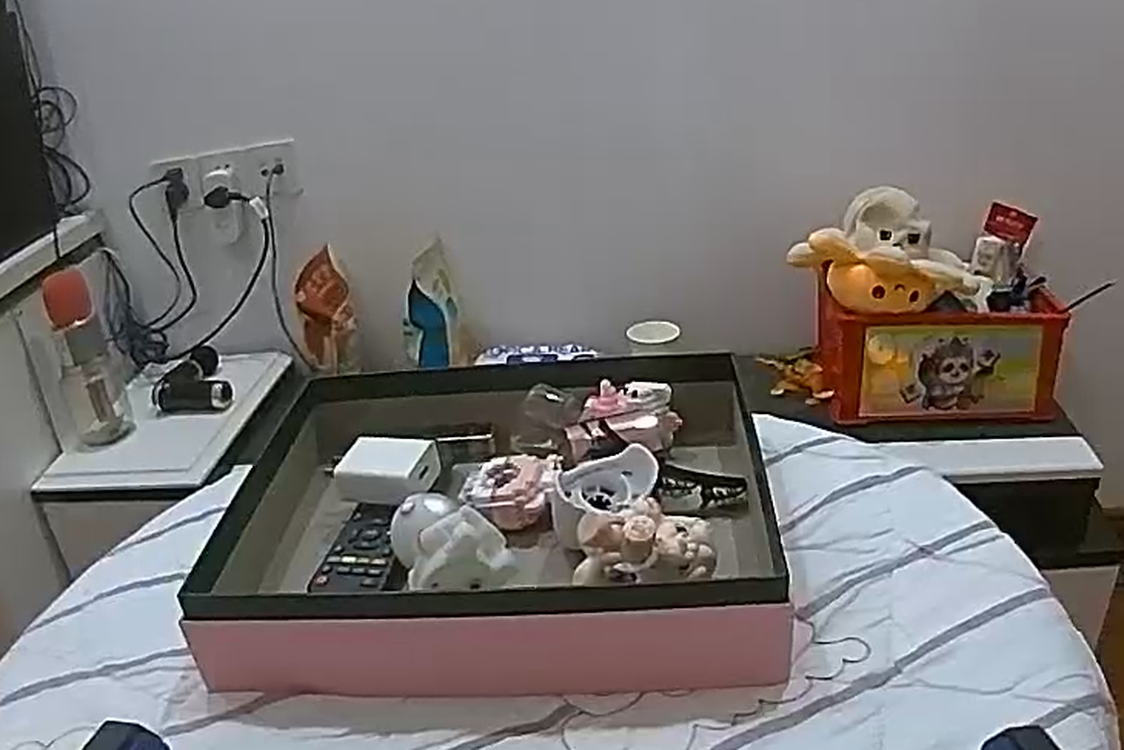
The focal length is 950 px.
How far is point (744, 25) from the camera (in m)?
1.205
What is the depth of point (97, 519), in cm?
123.2
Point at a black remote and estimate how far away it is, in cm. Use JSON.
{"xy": [362, 558], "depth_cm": 50.1}
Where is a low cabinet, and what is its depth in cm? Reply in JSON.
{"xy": [154, 442], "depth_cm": 127.9}
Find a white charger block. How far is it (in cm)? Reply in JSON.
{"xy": [385, 470], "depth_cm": 52.6}
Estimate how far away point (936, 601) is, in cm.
44.6
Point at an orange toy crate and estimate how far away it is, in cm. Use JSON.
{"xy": [940, 350], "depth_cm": 117.0}
